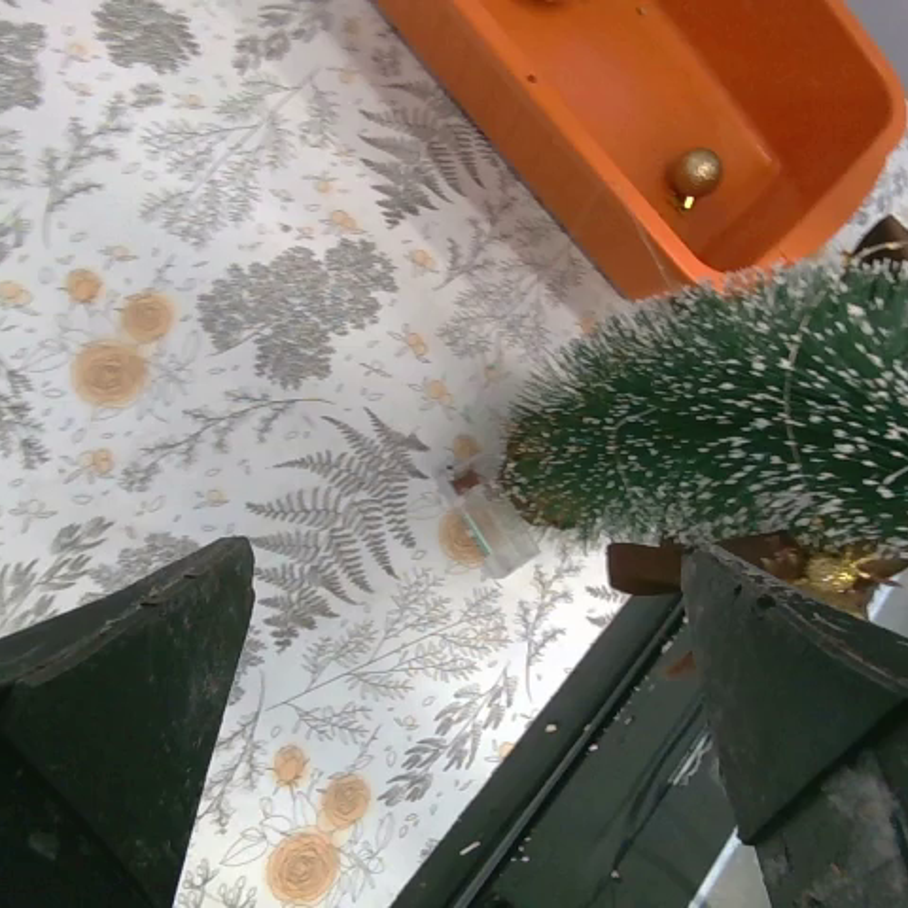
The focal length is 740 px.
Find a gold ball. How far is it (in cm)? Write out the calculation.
Location: (693, 174)
Opposite edges: (670, 186), (719, 162)
Apparent size = √((719 - 670)² + (186 - 162)²) = 55 px
Real size ≈ 4.0 cm
Distance = focal length × real size / apparent size = 740 × 4.0 / 55 = 53.8 cm
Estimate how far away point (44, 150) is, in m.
0.44
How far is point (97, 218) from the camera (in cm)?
44.1
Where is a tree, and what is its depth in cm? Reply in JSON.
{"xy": [833, 405], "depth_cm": 17.8}
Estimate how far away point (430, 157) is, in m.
0.53
